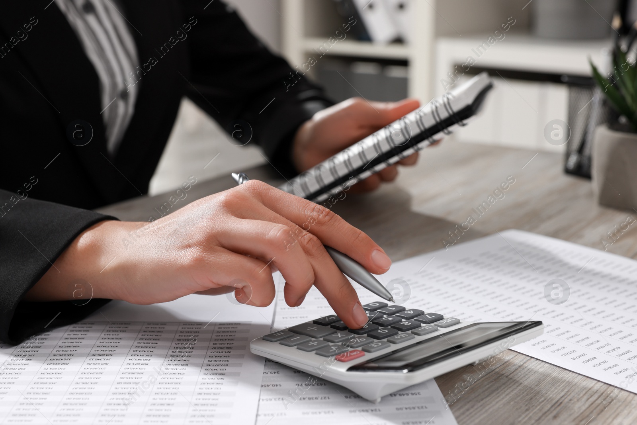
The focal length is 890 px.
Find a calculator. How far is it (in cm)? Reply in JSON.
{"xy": [390, 348], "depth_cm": 47.1}
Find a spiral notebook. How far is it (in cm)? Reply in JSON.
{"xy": [391, 143], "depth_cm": 68.1}
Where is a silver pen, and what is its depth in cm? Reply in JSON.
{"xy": [344, 262], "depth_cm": 52.0}
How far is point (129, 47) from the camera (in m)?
0.877
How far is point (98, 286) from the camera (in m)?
0.542
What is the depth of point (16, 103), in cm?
74.1
